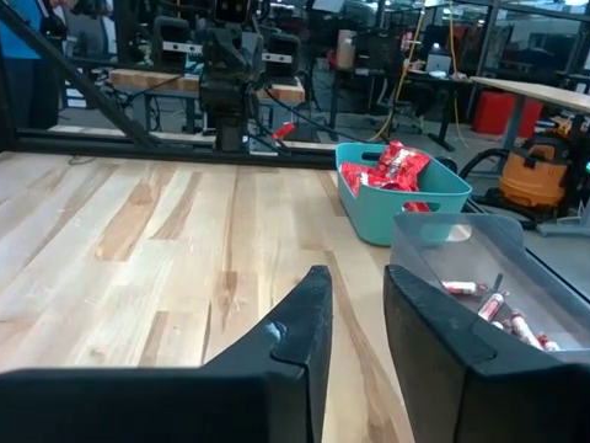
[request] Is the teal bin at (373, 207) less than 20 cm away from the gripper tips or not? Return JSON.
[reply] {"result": false}
